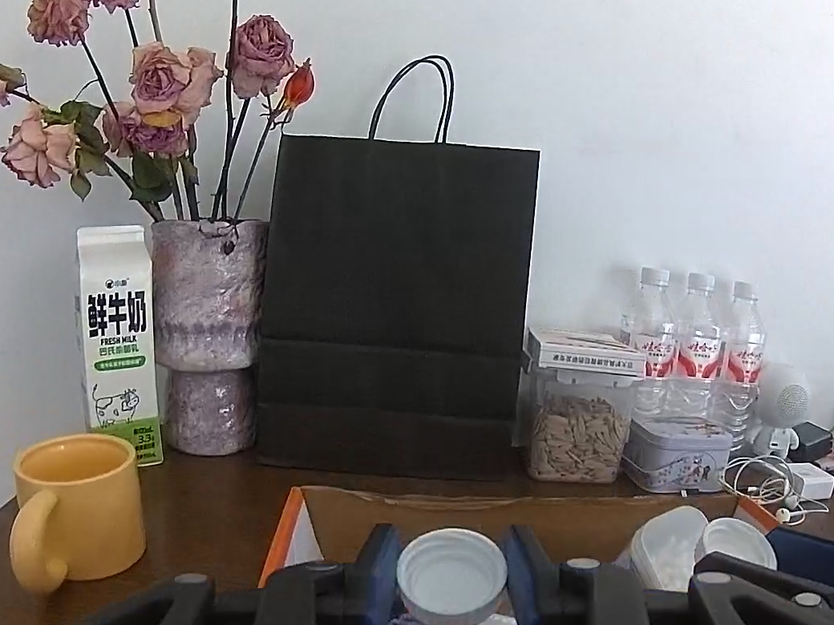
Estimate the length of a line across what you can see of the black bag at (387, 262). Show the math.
True size ≈ 24.8 cm
Endpoints: (268, 252), (528, 275)
Size in the image = √((528 - 268)² + (275 - 252)²) = 261 px
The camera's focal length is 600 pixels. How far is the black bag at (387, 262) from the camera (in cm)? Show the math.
Distance from the camera = focal length · true size / size in the image = 600 · 24.8 / 261 = 57.0 cm
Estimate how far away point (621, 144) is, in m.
0.64
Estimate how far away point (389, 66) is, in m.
0.60
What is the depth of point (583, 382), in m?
0.57
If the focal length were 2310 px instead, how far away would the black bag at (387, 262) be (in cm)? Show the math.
Distance from the camera = focal length · true size / size in the image = 2310 · 24.8 / 261 = 219.5 cm
